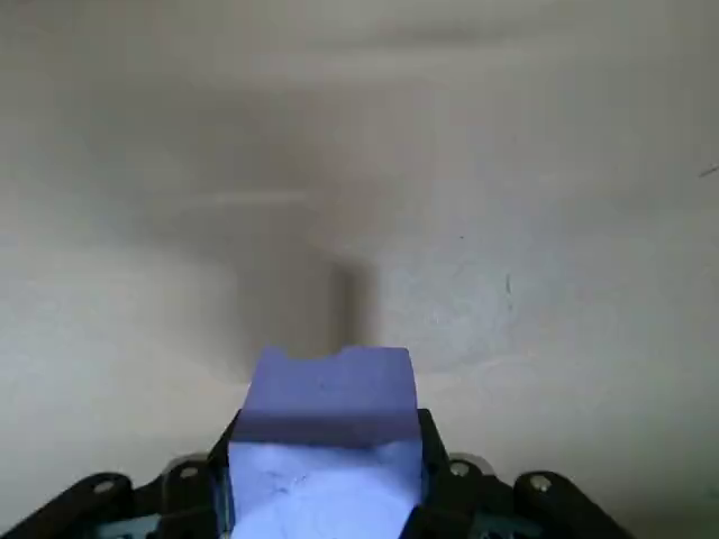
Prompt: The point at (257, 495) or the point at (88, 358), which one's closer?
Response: the point at (257, 495)

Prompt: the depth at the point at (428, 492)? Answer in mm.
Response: 111 mm

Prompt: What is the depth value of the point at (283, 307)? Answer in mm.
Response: 210 mm

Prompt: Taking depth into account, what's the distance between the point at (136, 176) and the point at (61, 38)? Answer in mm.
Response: 57 mm

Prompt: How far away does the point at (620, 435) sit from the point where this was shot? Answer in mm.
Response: 246 mm

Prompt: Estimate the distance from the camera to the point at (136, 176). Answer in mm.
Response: 187 mm

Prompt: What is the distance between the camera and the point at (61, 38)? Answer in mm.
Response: 169 mm

